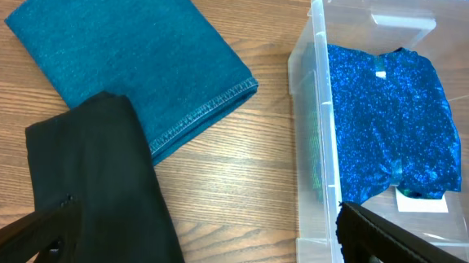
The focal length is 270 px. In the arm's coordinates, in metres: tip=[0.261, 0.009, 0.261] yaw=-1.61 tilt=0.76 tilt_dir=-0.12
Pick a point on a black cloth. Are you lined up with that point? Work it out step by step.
Black cloth: pixel (87, 145)
Spot straight below the gripper: (190, 202)
Gap right in the picture ≈ -0.116 m
Gap up in the picture ≈ 0.058 m
Picture right, in the arm's axes = (cos(yaw), sin(yaw)) = (cos(-1.61), sin(-1.61)) = (-0.039, -0.999)
Picture up, in the arm's axes = (-sin(yaw), cos(yaw)) = (0.999, -0.039)
Move = gap right × picture right + gap up × picture up = -0.116 × (-0.039, -0.999) + 0.058 × (0.999, -0.039) = (0.062, 0.114) m
New position = tip + move = (0.261, 0.009) + (0.062, 0.114) = (0.323, 0.123) m
Distance to move = √(0.062² + 0.114²) = 0.130 m
Lined up (within 0.02 m)? 0.130 ≥ 0.02, so no
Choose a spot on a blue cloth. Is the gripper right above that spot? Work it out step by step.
Blue cloth: pixel (118, 37)
Spot straight below the gripper: (190, 202)
Gap right in the picture ≈ -0.105 m
Gap up in the picture ≈ 0.210 m
Picture right, in the arm's axes = (cos(yaw), sin(yaw)) = (cos(-1.61), sin(-1.61)) = (-0.039, -0.999)
Picture up, in the arm's axes = (-sin(yaw), cos(yaw)) = (0.999, -0.039)
Move = gap right × picture right + gap up × picture up = -0.105 × (-0.039, -0.999) + 0.210 × (0.999, -0.039) = (0.214, 0.097) m
New position = tip + move = (0.261, 0.009) + (0.214, 0.097) = (0.475, 0.106) m
Distance to move = √(0.214² + 0.097²) = 0.235 m
Lined up (within 0.02 m)? 0.235 ≥ 0.02, so no
